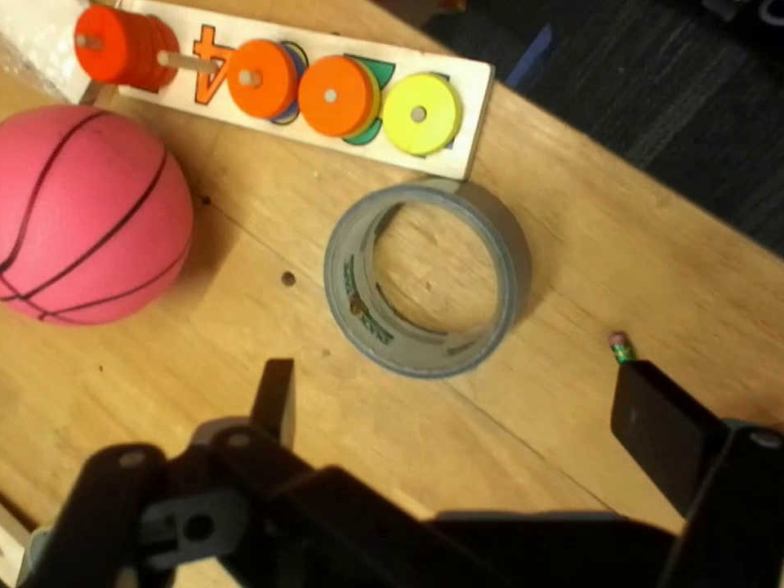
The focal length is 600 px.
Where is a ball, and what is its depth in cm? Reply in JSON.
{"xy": [74, 202], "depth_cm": 27.9}
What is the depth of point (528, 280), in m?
0.29
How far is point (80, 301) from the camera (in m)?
0.30
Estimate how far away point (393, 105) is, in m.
0.28
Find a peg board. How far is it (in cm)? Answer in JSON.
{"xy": [212, 33], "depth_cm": 31.8}
